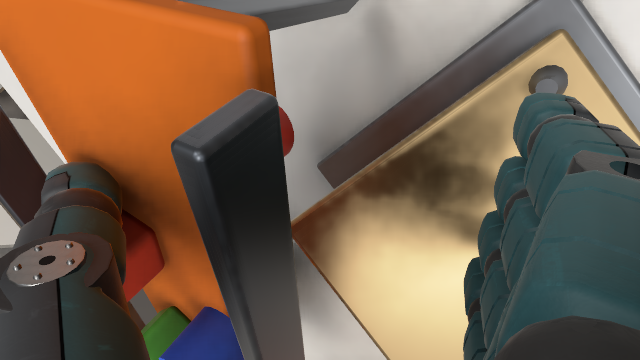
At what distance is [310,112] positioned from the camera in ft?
1.044

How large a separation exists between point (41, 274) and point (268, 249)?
0.202ft

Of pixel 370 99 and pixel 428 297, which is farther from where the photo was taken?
pixel 370 99

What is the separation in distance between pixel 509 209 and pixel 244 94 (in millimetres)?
115

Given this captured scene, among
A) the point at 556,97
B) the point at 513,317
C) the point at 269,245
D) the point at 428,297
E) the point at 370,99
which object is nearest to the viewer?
the point at 513,317

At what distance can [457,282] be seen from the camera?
24.1 cm

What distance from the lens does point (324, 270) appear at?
0.261 m

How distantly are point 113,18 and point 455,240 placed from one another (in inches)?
8.22

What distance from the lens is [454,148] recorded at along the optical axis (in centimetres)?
22.3

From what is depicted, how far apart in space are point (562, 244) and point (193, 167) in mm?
61

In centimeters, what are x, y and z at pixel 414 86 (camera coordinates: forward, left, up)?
(26.4, -6.5, 6.4)

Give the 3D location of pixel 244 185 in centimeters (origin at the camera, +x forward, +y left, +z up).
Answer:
(7.2, 1.4, -0.1)

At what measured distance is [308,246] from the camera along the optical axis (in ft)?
0.852

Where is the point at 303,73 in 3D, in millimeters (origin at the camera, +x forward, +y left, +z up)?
(305, 13, 85)

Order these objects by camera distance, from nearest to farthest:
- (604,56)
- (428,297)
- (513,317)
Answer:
(513,317) < (604,56) < (428,297)

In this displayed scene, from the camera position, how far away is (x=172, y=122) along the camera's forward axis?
114 mm

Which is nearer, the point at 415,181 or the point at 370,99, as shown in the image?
the point at 415,181

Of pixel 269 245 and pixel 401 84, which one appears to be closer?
pixel 269 245

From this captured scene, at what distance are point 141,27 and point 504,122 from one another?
0.189m

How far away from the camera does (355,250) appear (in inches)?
9.94

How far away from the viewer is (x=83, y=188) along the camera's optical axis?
146 millimetres

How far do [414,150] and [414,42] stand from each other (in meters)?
0.076

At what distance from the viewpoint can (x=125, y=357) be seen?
0.286 ft
